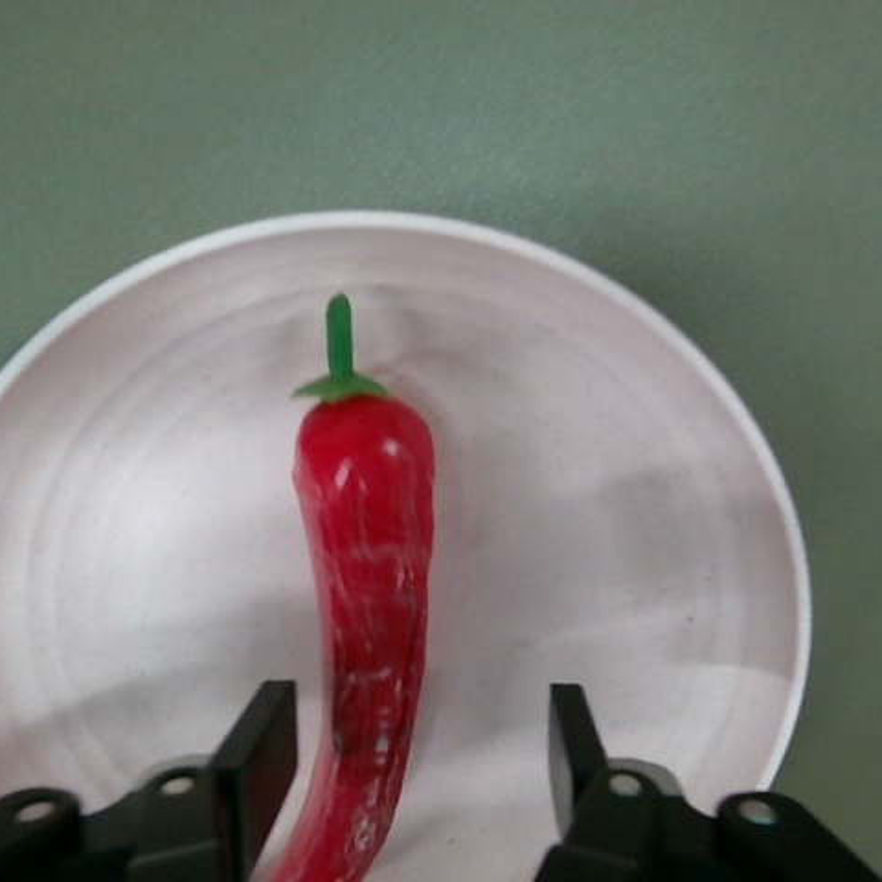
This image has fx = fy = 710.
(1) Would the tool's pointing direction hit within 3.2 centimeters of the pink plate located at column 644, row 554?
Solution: no
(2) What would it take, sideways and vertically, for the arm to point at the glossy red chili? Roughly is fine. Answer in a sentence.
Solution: Move 1 centimeter to the left and 4 centimeters up to align with the glossy red chili.
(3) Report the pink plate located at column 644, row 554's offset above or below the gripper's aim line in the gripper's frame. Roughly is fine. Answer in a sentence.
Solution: The up/down offset of the pink plate located at column 644, row 554 from the tool axis, in the end effector's frame, is 4 centimeters up.
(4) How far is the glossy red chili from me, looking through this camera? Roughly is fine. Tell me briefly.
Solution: Roughly 15 centimeters.
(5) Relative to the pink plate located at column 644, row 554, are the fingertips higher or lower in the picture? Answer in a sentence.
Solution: In the picture, the fingertips appear lower than the pink plate located at column 644, row 554.
